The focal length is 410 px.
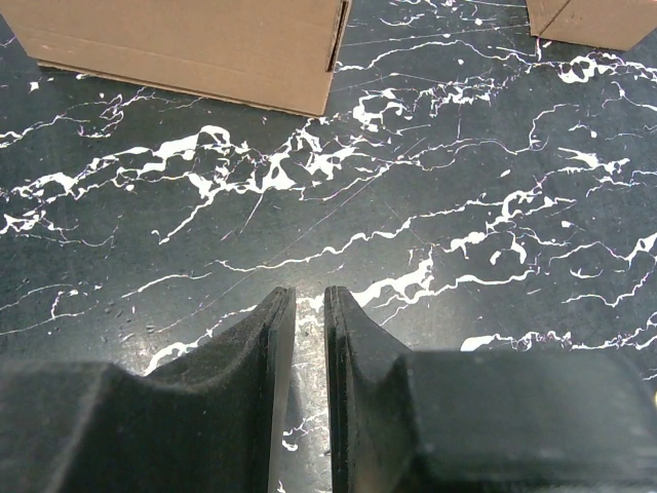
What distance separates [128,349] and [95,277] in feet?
0.160

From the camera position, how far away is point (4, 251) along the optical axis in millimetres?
239

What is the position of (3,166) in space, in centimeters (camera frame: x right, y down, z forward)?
(-20.6, -5.3, 25.2)

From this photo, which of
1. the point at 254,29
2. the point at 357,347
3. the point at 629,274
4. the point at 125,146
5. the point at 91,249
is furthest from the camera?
the point at 629,274

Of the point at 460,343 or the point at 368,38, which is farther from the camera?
the point at 368,38

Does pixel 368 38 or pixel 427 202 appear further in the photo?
pixel 368 38

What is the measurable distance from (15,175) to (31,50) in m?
0.082

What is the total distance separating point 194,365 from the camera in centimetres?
7.6

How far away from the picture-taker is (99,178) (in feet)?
0.852

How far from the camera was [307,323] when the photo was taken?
0.838 ft

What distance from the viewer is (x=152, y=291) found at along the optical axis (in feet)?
0.808

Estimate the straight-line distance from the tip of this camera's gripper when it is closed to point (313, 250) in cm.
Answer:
12.1

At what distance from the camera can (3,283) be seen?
0.235 meters

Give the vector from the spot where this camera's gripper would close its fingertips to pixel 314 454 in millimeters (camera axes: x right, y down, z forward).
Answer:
(-1, 103, 87)

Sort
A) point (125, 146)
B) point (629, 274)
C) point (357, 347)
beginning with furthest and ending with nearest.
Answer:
1. point (629, 274)
2. point (125, 146)
3. point (357, 347)

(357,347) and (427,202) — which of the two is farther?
(427,202)

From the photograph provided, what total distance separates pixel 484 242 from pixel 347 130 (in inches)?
5.04

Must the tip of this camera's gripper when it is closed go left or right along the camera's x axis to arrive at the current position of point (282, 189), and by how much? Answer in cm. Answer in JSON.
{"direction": "left", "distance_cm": 2.4}

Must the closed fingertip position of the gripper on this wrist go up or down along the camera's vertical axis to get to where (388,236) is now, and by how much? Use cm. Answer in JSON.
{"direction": "up", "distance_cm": 2.6}

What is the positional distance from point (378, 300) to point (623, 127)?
0.268 meters

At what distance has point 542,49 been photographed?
13.72 inches

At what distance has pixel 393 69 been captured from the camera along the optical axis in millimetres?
318

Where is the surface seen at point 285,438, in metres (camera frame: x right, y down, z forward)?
(-0.026, 0.110, 0.236)

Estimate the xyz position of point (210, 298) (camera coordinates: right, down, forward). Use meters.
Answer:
(-0.073, 0.030, 0.251)

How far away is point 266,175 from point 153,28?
0.107 meters

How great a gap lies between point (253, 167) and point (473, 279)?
0.171 meters

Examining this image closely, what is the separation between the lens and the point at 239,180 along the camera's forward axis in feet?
0.898
